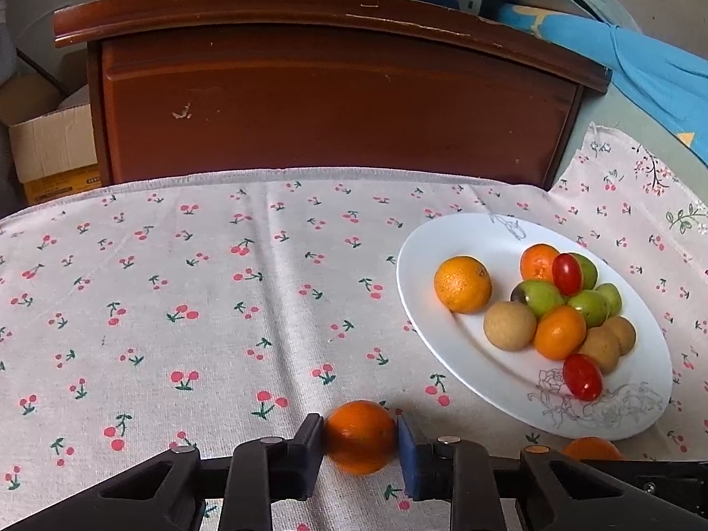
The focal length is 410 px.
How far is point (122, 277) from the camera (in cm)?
21.6
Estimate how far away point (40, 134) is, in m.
0.288
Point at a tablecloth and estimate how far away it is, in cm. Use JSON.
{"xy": [146, 303], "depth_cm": 20.6}
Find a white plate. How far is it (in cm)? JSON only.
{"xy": [425, 297], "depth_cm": 22.7}
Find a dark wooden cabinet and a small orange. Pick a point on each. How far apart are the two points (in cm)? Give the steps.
Dark wooden cabinet: pixel (331, 102), depth ~ 28.0 cm
Small orange: pixel (359, 437), depth ~ 13.7 cm
Gap in the image plane ~ 21.4 cm
Depth gap = 28.0 - 13.7 = 14.3 cm
Straight-line distance = sqrt(gap in the image plane**2 + depth gap**2) = sqrt(21.4**2 + 14.3**2) = 25.7 cm
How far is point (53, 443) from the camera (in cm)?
13.6
